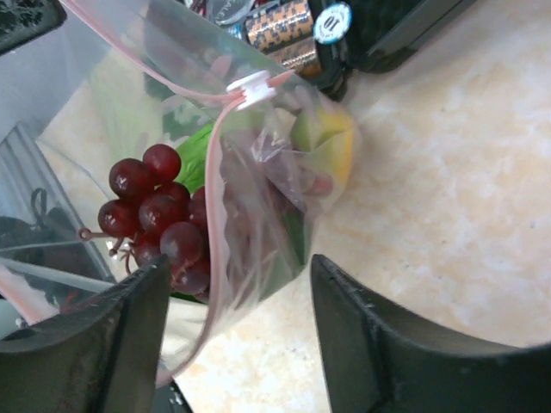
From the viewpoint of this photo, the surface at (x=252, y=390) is 37.1 cm away.
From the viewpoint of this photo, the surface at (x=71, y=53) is 59.2 cm away.
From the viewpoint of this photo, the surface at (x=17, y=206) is 56.5 cm away.
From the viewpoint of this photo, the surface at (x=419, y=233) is 35.2 cm away.
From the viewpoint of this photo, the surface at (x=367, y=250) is 36.5 cm away.
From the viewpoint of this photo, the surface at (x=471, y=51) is 37.4 cm away.
